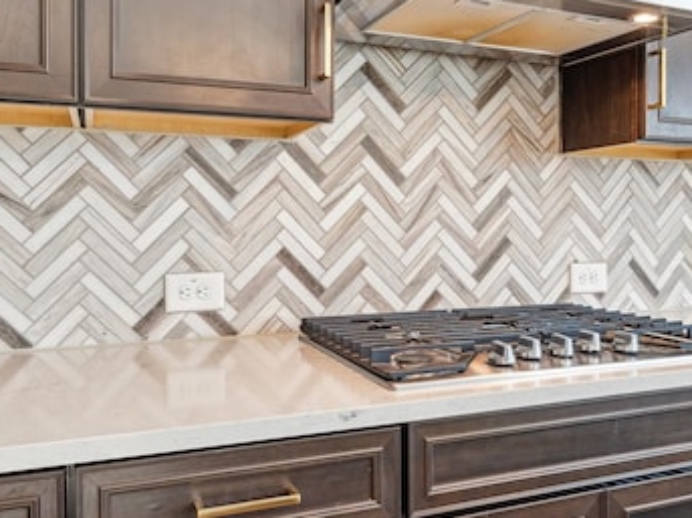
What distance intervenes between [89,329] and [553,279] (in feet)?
4.22

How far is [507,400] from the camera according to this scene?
1.22m

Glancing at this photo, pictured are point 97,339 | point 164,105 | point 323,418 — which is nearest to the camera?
point 323,418

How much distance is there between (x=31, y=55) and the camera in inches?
48.6

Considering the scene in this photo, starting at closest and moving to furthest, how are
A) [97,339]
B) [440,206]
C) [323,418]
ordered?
[323,418]
[97,339]
[440,206]

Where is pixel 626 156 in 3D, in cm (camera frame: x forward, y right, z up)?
(216, 86, 32)

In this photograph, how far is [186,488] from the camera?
41.1 inches

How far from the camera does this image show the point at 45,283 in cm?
156

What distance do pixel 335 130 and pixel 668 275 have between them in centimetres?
121

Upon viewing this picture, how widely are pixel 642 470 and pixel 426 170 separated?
0.91 meters

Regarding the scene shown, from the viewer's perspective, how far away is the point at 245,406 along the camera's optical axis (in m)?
1.13

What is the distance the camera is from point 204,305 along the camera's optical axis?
1707 millimetres

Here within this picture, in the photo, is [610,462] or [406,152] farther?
[406,152]

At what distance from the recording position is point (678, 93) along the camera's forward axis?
1802mm

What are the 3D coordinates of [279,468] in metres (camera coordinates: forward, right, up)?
(1.09, -0.10, -0.31)

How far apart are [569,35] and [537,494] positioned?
1.11m

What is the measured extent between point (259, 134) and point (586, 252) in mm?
1072

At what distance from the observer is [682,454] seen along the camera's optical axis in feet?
4.64

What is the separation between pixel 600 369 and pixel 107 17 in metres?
1.12

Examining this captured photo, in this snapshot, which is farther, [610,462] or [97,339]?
[97,339]

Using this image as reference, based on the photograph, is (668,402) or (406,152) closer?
(668,402)

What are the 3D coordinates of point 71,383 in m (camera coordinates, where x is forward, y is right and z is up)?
(1.28, -0.48, -0.22)

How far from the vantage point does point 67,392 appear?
4.00ft
